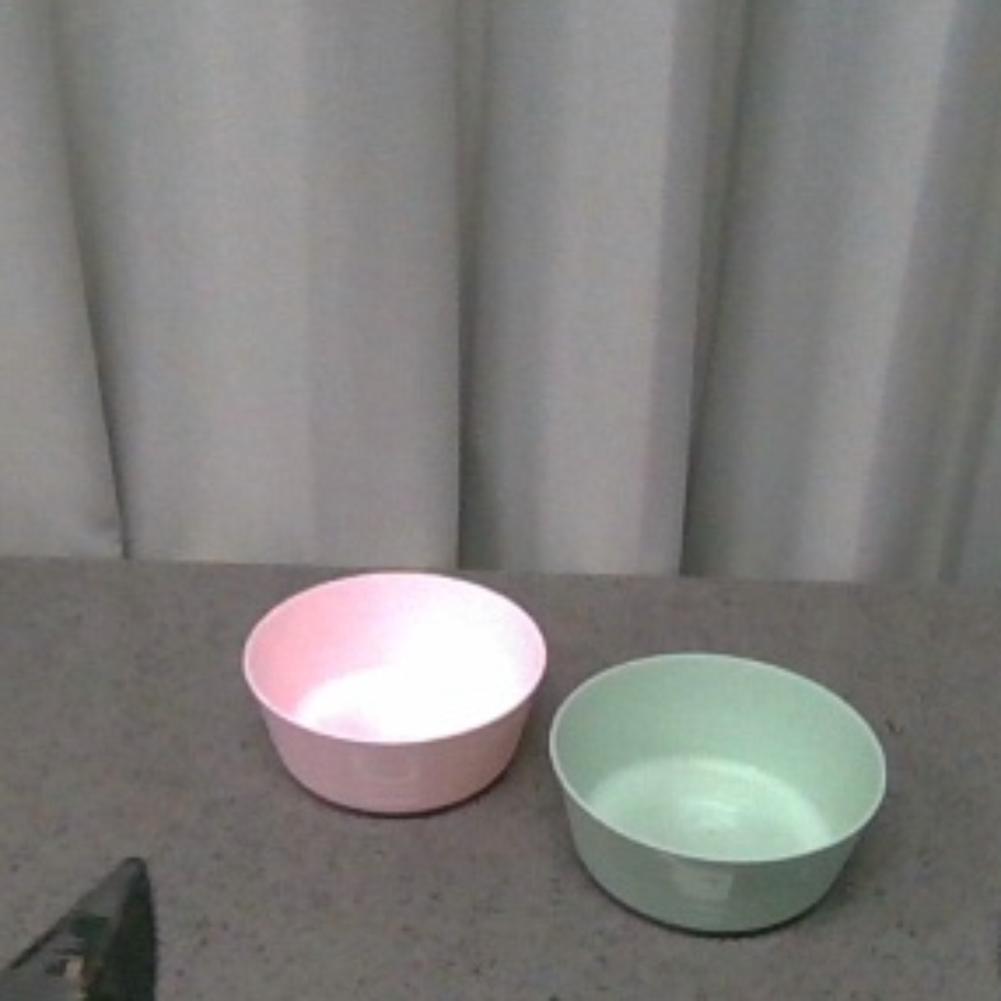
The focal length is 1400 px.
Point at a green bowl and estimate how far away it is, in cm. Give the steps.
Position in the image: (722, 775)
Endpoints: (565, 794), (883, 794)
Span in the image = 883 - 565 = 318 px
Actual span ≈ 11.5 cm
Distance = focal length × actual span / span in the image = 1400 × 11.5 / 318 = 50.6 cm
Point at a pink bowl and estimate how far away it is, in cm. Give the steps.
Position in the image: (393, 680)
Endpoints: (253, 694), (530, 694)
Span in the image = 530 - 253 = 277 px
Actual span ≈ 11.2 cm
Distance = focal length × actual span / span in the image = 1400 × 11.2 / 277 = 56.6 cm
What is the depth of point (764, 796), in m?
0.537
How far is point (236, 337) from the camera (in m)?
0.650
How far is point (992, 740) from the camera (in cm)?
58.2
